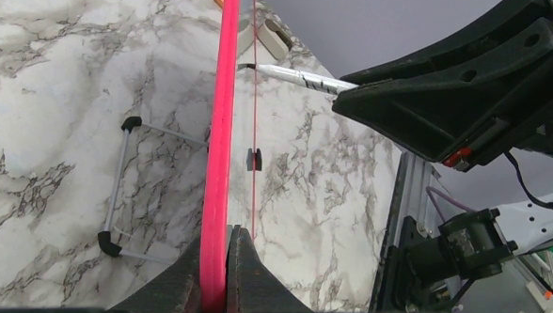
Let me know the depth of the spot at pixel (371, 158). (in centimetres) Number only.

75.1

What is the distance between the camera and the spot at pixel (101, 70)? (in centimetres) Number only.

43.3

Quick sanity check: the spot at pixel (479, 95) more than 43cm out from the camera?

No

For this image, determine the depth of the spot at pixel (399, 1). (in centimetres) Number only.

75.9

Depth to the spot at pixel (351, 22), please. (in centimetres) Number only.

80.2

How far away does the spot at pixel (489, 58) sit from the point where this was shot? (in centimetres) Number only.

24.3

